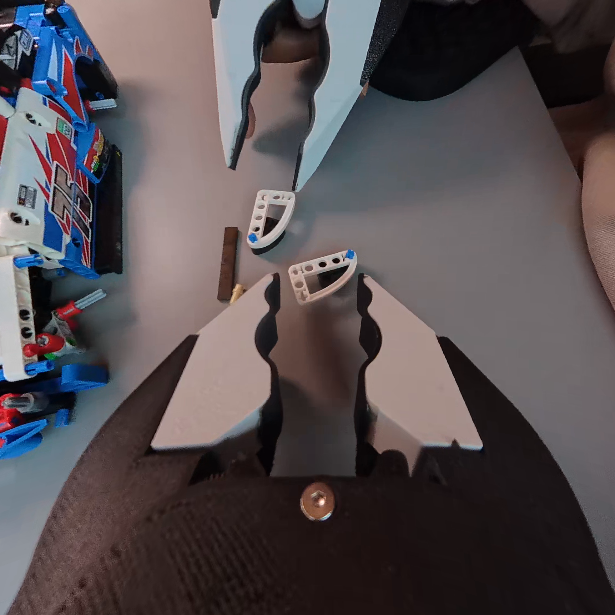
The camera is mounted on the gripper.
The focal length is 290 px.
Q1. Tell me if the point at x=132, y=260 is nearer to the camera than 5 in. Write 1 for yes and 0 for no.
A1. 0

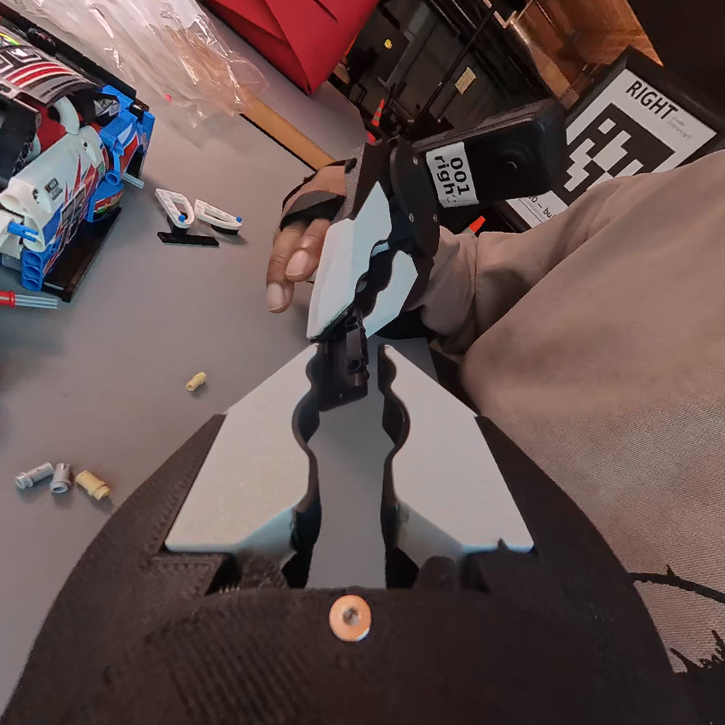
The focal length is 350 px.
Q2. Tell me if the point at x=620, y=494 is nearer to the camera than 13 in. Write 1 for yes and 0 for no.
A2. 1

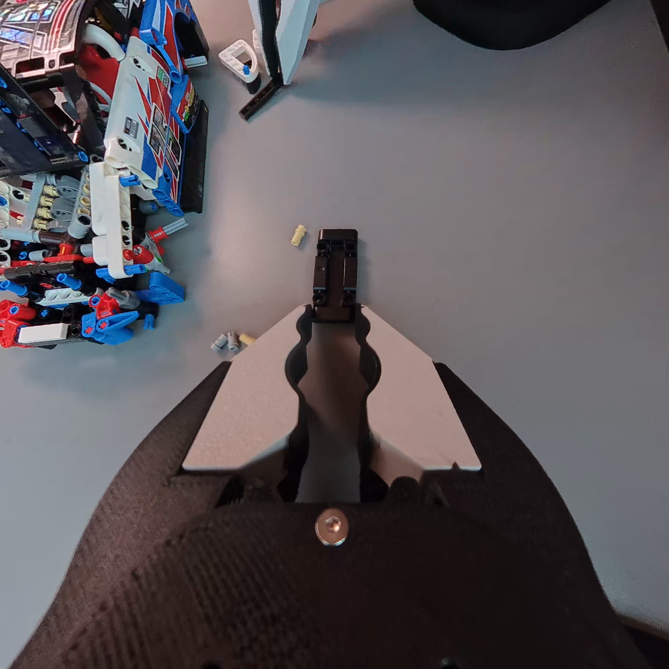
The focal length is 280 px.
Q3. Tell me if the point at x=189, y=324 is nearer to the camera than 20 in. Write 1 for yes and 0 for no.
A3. 1

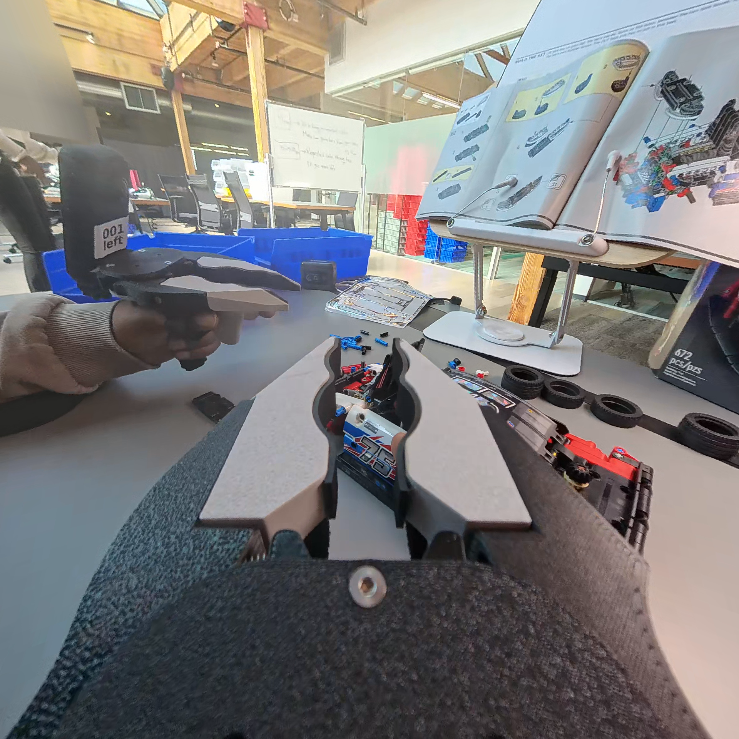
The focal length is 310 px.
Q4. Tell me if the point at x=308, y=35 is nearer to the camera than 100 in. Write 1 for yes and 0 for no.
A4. 0

